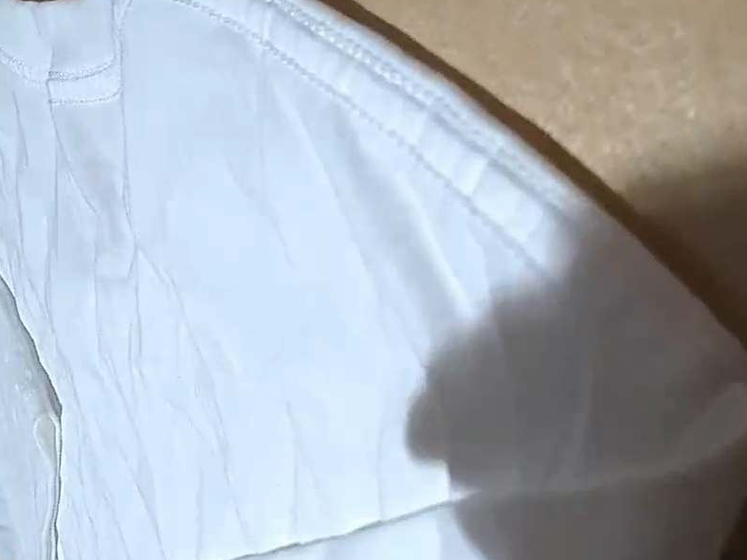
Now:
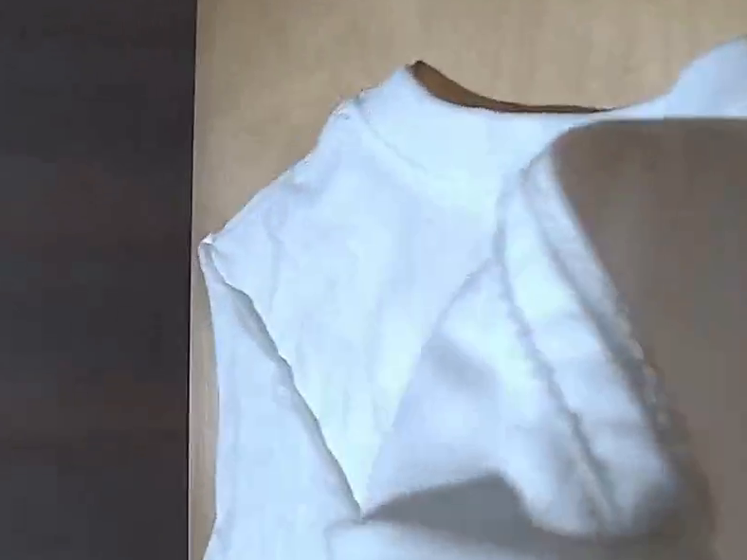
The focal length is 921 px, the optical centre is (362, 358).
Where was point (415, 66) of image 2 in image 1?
out of view
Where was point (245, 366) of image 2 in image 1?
out of view
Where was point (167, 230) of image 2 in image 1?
out of view
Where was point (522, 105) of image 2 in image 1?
out of view
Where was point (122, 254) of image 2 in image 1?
out of view
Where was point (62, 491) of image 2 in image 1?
out of view
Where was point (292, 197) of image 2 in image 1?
out of view
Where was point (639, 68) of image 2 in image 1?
out of view
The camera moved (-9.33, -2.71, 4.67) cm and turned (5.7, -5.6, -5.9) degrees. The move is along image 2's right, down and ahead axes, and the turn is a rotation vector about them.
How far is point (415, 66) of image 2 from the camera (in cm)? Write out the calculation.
Match in image 1: out of view, so can't triangulate
Depth by eye ~ 27.9 cm
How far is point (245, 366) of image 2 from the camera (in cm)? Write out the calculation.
Match in image 1: out of view, so can't triangulate
Depth by eye ~ 41.2 cm
